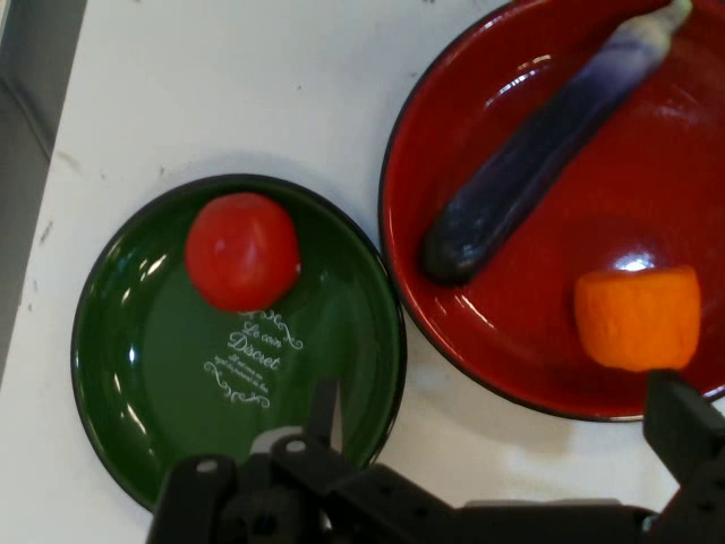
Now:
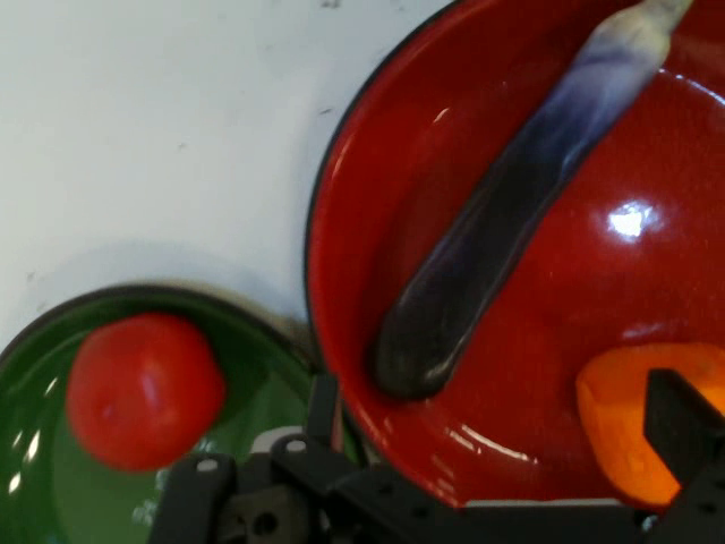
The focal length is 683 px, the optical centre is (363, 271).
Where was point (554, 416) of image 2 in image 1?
[555, 321]
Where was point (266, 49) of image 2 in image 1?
[377, 28]
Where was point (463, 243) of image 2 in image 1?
[505, 164]
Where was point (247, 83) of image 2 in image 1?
[358, 50]
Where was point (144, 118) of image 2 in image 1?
[276, 67]
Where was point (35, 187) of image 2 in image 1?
[184, 109]
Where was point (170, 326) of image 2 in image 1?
[274, 206]
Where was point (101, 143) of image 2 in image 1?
[240, 82]
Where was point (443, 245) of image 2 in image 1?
[489, 165]
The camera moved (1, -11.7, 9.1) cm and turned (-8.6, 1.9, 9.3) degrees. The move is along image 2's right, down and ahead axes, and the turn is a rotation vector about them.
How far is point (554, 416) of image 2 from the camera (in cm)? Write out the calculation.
In image 1: (555, 321)
Lens distortion: small
With the camera's turn undone = (555, 321) rotated by (8.6, -1.9, -9.3) degrees = (529, 189)
Shift in y = 189 - 416 = -227 px
Pixels from centre = 189 - 271 = -82 px
Depth = (focal length × move down - pixels from centre × move ahead) / shift = (683 × (-11.7) - (-82) × 9.1) / (-227) = (-7991.1 - (-746.2)) / (-227) = -7244.9 / (-227) = 31.9 cm
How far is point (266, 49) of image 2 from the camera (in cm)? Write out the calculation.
In image 1: (377, 28)
Lens distortion: small
With the camera's turn undone = (377, 28) rotated by (8.6, -1.9, -9.3) degrees = (304, -92)
Shift in y = -92 - 49 = -141 px
Pixels from centre = -92 - 271 = -363 px
Depth = (focal length × move down - pixels from centre × move ahead) / shift = (683 × (-11.7) - (-363) × 9.1) / (-141) = (-7991.1 - (-3303.3)) / (-141) = -4687.8 / (-141) = 33.2 cm
